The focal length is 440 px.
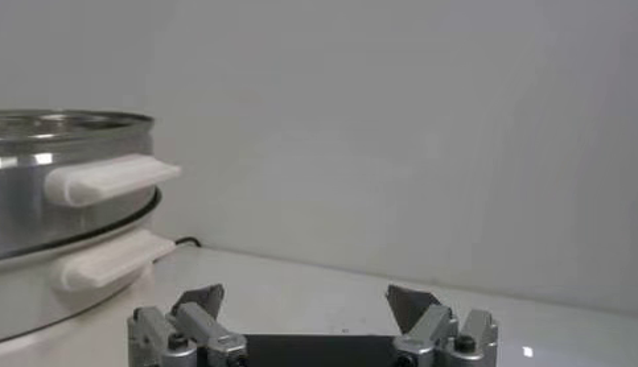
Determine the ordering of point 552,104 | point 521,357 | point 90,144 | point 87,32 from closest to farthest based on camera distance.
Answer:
point 90,144, point 521,357, point 552,104, point 87,32

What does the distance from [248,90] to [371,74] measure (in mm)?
175

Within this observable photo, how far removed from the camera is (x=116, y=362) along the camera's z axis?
1.083ft

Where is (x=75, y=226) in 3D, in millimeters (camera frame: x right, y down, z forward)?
(-162, 28, 278)

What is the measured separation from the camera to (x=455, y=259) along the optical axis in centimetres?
58.9

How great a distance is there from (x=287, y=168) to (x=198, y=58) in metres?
0.208

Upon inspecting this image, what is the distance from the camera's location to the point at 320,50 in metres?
0.582

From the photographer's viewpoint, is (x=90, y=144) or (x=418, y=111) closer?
(x=90, y=144)

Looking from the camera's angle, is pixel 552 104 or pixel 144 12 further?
pixel 144 12

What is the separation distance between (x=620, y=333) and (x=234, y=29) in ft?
1.968

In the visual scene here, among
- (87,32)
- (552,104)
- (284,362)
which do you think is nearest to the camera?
(284,362)

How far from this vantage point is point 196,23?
62.5 cm

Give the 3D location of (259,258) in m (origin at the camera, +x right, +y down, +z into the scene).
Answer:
(-0.092, 0.114, 0.662)

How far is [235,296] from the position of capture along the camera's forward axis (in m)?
0.531

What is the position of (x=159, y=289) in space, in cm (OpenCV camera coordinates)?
(-20.4, 13.5, 54.0)

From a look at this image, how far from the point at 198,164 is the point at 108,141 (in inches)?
14.79

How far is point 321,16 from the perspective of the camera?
57.3 cm

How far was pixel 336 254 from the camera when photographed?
63.4 cm

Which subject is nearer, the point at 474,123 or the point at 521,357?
the point at 521,357

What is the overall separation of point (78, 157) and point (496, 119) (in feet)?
1.497

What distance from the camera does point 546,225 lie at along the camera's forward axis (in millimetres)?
549

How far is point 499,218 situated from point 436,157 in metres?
0.109

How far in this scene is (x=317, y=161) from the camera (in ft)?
2.016
